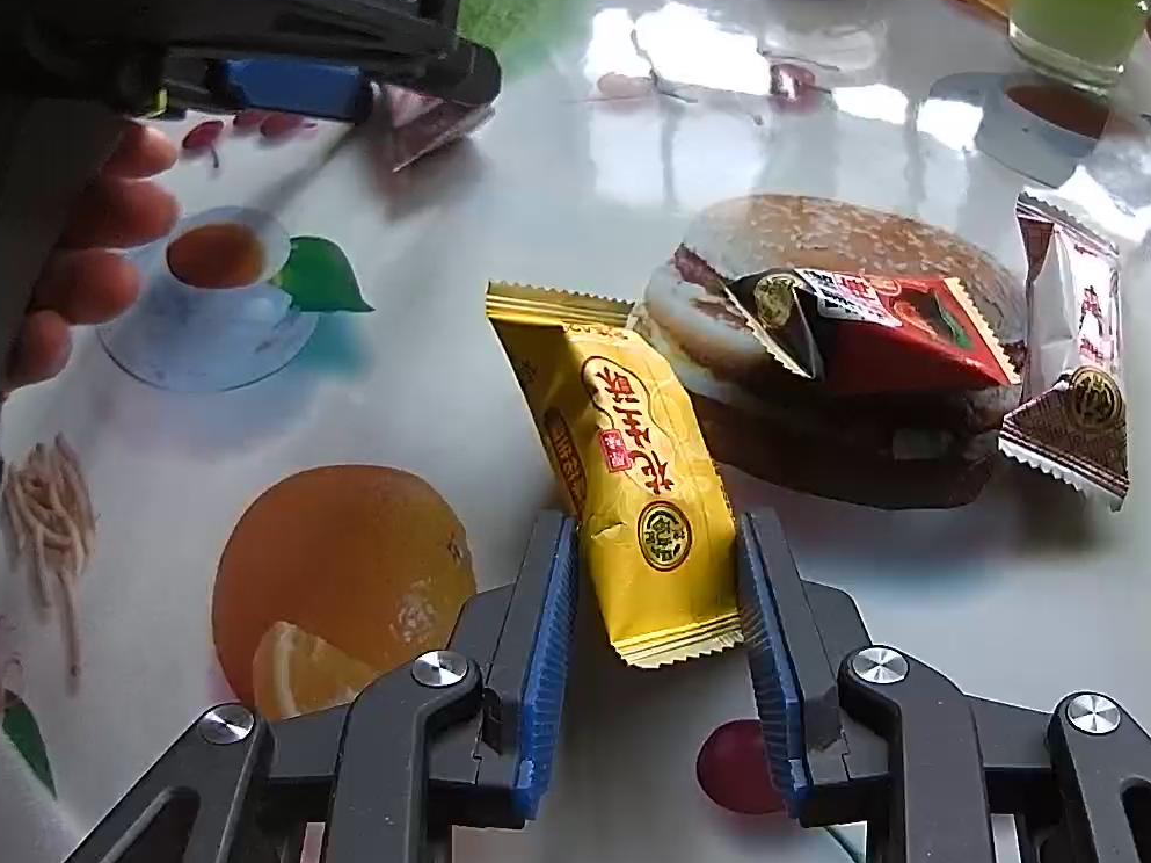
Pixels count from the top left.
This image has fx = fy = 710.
[request] What's the camera depth reading for the yellow candy wrapper located at (616, 422) in cm? No need to be exact.
[reply] Roughly 12 cm
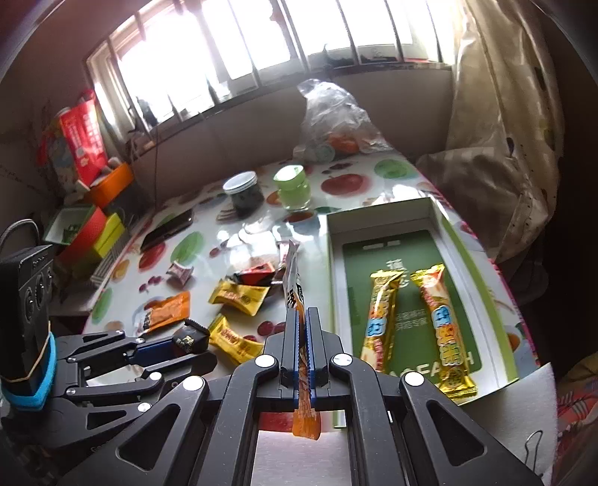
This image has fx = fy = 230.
[request] What's the camera depth reading for the green jar in cm? No need to be exact.
[reply] Roughly 36 cm
